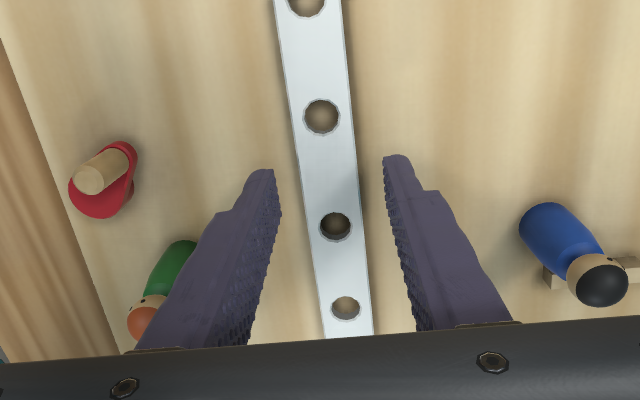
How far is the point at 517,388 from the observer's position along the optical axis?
0.209 feet

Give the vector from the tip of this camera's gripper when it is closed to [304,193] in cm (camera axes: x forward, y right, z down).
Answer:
(2.8, -1.3, 0.3)

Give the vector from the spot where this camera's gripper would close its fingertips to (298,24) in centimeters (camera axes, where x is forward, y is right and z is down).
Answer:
(-0.5, -1.5, -7.3)

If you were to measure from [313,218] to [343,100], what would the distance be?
6.5 centimetres

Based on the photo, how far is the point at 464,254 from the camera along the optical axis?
117 mm

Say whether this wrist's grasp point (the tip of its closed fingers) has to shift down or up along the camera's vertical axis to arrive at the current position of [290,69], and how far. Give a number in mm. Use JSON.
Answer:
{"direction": "up", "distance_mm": 55}

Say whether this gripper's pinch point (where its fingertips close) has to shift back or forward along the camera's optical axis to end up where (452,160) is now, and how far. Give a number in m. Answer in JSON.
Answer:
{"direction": "forward", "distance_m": 0.026}

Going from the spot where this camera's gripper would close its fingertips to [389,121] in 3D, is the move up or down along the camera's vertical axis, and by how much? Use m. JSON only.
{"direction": "up", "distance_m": 0.033}

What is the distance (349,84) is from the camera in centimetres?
22.1

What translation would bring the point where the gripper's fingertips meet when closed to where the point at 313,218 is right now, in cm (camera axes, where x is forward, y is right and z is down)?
(3.3, -0.8, 1.6)

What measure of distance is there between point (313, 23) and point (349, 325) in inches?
6.64

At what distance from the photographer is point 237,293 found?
0.418ft

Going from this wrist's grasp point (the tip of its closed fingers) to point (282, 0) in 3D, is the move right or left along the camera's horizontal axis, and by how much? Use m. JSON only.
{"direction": "left", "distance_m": 0.021}

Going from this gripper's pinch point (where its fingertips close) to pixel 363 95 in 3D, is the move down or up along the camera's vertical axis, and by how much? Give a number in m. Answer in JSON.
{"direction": "up", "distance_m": 0.045}

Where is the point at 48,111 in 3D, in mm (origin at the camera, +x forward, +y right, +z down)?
(232, -140, -45)

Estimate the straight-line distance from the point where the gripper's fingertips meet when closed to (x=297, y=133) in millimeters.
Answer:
35

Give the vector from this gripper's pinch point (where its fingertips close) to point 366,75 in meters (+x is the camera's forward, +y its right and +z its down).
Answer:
(0.011, 0.018, -0.054)

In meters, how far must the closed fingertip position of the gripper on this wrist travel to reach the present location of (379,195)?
0.045

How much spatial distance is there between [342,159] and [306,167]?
1.9 cm

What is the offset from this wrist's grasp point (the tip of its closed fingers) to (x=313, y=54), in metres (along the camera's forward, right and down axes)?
(0.000, -0.008, -0.061)
